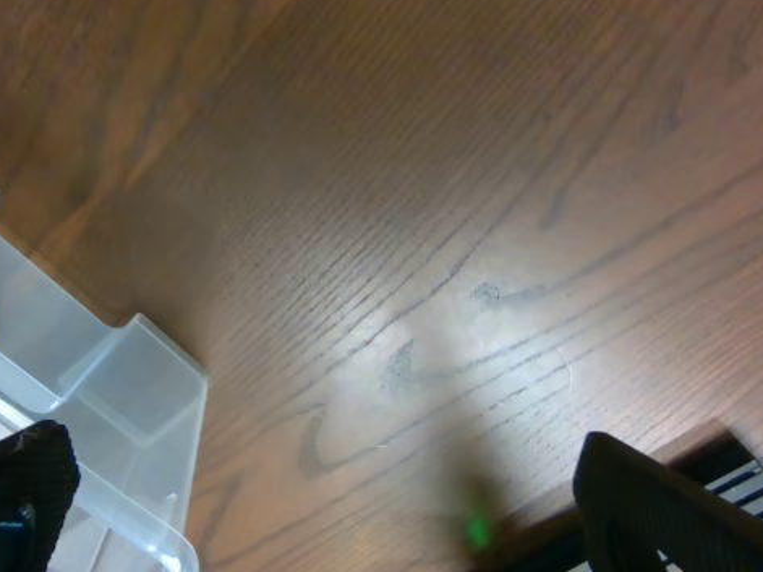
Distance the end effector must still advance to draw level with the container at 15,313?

approximately 209 mm

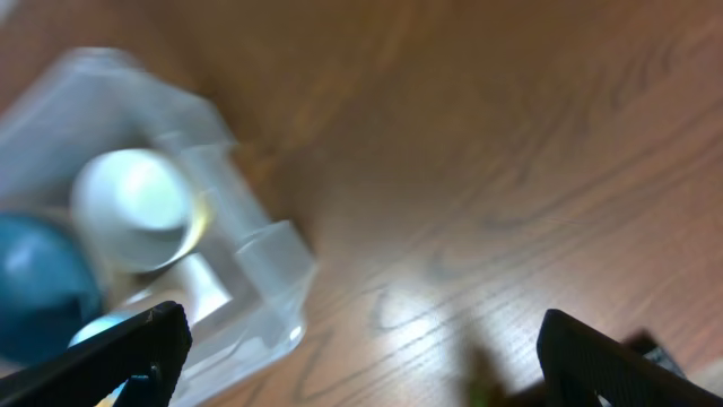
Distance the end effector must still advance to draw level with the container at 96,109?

approximately 243 mm

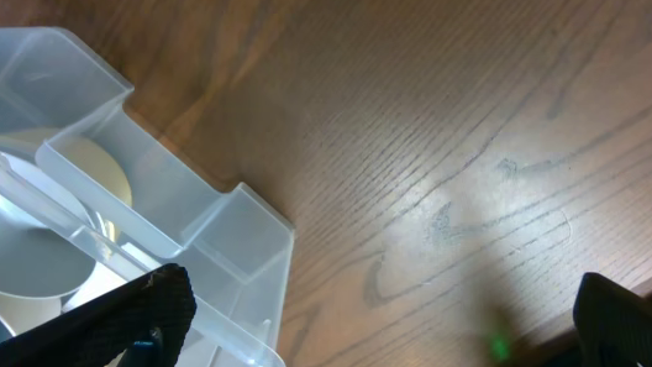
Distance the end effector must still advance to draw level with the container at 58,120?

approximately 209 mm

